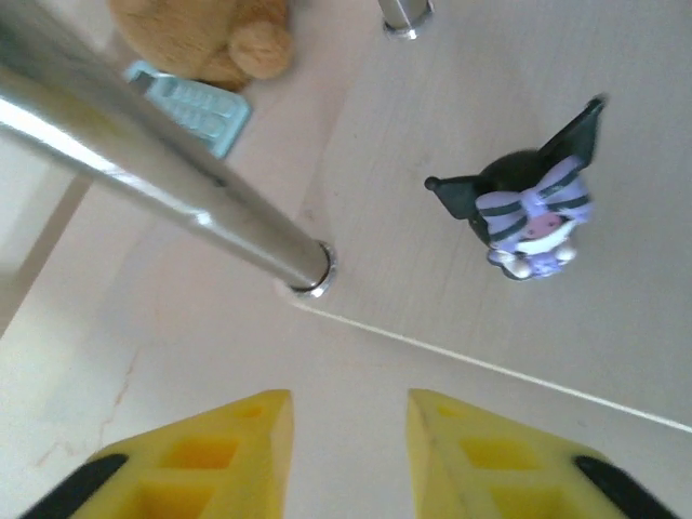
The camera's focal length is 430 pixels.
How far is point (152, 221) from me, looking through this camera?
0.388 m
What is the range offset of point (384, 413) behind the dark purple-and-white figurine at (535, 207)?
0.115 m
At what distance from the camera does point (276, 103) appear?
0.372 m
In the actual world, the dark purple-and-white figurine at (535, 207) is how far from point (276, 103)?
0.300 m
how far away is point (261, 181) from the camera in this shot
0.346 m
